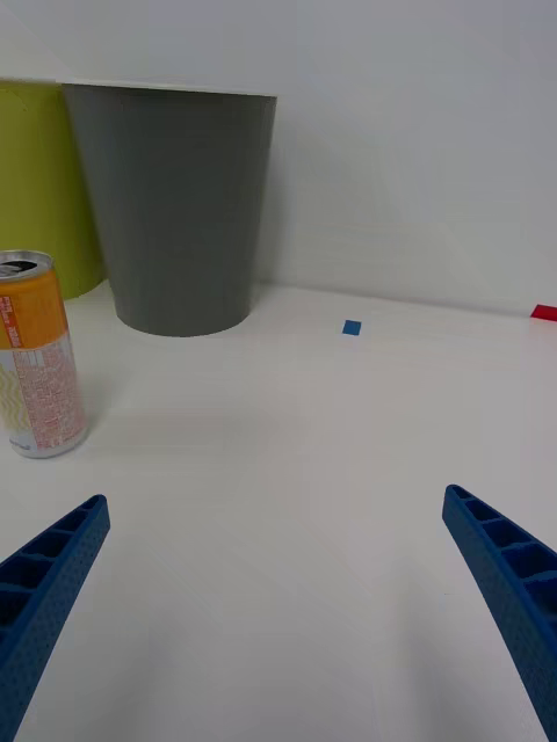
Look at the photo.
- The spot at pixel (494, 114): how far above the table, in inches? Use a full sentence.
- Measured up from the table, the spot at pixel (494, 114) is at 8.7 inches.
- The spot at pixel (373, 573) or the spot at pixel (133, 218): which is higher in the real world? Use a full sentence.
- The one that's higher is the spot at pixel (133, 218).
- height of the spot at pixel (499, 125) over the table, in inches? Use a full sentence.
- The spot at pixel (499, 125) is 8.3 inches above the table.
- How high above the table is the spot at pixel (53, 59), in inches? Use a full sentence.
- The spot at pixel (53, 59) is 9.8 inches above the table.
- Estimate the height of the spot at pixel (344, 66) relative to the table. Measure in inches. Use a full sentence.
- Measured up from the table, the spot at pixel (344, 66) is at 10.1 inches.
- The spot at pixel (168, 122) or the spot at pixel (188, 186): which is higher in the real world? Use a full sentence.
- Of the spot at pixel (168, 122) and the spot at pixel (188, 186), the spot at pixel (168, 122) is higher.
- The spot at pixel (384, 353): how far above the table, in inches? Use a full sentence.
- The spot at pixel (384, 353) is 0.0 inches above the table.
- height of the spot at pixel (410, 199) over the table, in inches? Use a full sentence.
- The spot at pixel (410, 199) is 5.1 inches above the table.
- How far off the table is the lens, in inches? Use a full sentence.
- The lens's height over the table is 8.7 inches.
